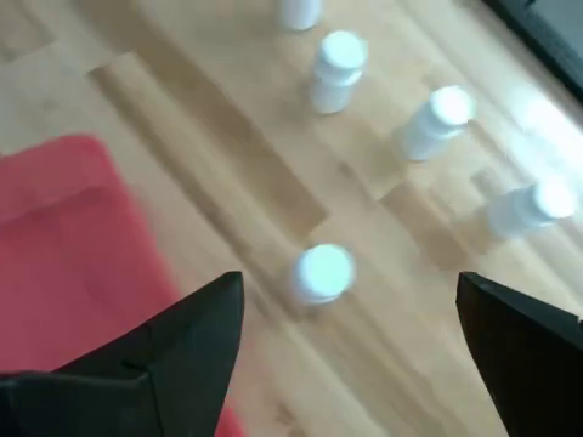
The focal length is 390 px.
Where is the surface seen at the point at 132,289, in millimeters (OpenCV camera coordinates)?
(-120, 54, 308)

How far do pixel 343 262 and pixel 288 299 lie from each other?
7.7 centimetres

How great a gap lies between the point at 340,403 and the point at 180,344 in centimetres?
27.6

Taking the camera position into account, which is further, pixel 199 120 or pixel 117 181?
pixel 199 120

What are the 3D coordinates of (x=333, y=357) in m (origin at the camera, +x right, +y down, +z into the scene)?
(0.034, 0.112, 0.317)

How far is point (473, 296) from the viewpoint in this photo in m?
0.09

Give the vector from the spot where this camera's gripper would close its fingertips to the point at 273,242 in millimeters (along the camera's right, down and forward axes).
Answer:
(-32, 1, 228)

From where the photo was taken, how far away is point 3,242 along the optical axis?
30.3 cm

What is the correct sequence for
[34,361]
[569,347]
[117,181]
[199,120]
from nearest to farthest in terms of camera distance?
[569,347]
[34,361]
[117,181]
[199,120]

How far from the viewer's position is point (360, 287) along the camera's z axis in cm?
33.6

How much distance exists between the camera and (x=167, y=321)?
3.03 inches

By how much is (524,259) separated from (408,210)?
0.415 feet

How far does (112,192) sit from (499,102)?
1.307ft

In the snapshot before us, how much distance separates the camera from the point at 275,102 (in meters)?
0.37

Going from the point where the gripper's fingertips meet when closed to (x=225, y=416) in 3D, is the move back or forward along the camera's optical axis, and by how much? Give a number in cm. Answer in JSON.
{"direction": "forward", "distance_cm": 18.3}

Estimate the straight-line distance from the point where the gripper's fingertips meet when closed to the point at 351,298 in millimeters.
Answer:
232

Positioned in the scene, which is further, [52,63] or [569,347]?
[52,63]

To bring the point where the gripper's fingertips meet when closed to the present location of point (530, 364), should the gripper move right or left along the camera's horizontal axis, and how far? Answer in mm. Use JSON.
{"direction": "right", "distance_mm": 28}

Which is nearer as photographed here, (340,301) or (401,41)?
(340,301)

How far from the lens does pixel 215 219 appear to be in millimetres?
334

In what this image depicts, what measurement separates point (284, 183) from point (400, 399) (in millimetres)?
206

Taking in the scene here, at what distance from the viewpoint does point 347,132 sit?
1.237 ft

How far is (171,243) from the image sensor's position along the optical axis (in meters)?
0.32

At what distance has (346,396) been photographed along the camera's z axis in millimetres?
310

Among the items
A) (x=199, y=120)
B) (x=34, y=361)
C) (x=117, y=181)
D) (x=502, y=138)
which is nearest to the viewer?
(x=34, y=361)

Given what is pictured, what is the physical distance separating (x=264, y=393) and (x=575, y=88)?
1.533ft

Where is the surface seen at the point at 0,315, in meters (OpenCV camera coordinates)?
(-0.205, 0.068, 0.290)
